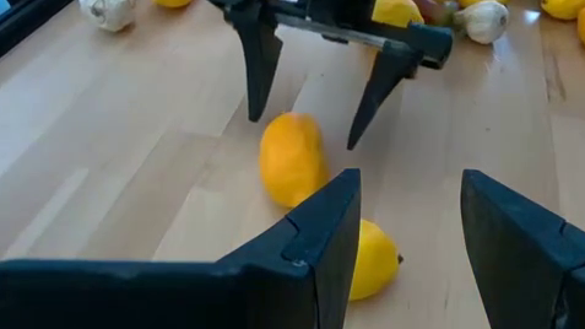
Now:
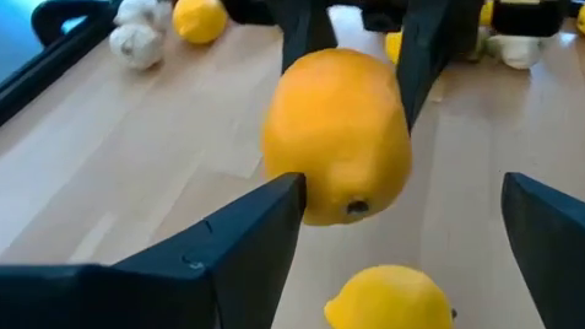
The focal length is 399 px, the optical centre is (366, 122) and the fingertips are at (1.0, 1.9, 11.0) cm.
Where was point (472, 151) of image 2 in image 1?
[433, 120]
